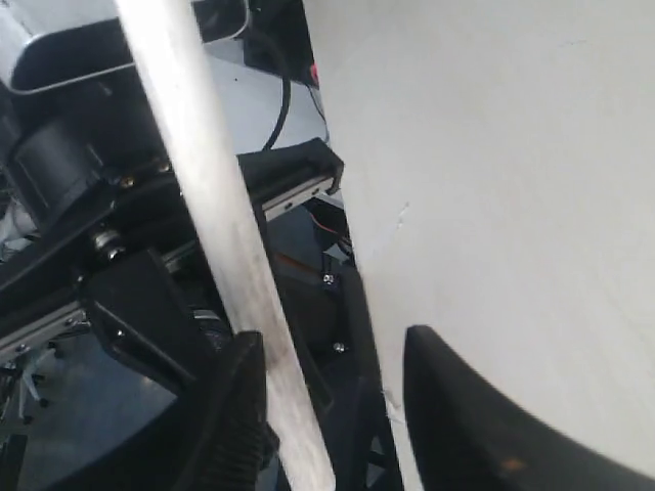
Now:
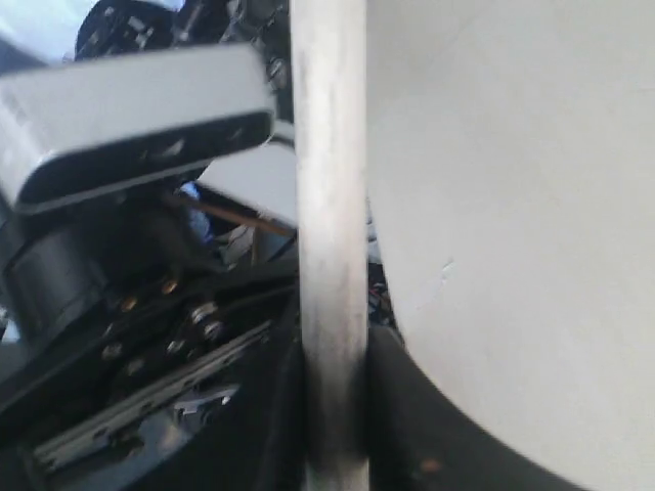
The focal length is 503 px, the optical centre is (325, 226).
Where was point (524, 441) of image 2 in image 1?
hidden
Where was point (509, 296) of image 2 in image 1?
[459, 238]
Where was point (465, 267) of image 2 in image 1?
[421, 211]
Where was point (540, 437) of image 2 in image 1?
[479, 366]
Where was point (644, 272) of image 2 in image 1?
[581, 214]
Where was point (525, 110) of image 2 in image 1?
[485, 56]
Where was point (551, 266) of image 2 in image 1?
[498, 209]
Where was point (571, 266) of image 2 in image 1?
[516, 209]
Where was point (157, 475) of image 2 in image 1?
on the gripper
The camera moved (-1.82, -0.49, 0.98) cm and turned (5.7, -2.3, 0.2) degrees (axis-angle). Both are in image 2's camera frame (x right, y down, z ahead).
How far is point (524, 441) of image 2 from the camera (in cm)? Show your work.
In image 1: hidden, so can't triangulate
Depth ~ 35.5 cm
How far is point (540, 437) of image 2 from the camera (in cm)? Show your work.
In image 1: (479, 366)
Lens distortion: small
Without the rotation = (479, 366) rotated by (-5.7, 2.3, -0.2) degrees = (508, 423)
Shift in x = 508 - 540 = -32 px
Pixels from centre = 508 - 325 = 183 px
Depth = (focal length * move right - pixels from centre * move ahead) / shift = (503 * (-1.82) - 183 * 0.98) / (-32) = (-915.46 - 179.34) / (-32) = -1094.8 / (-32) = 34.2 cm
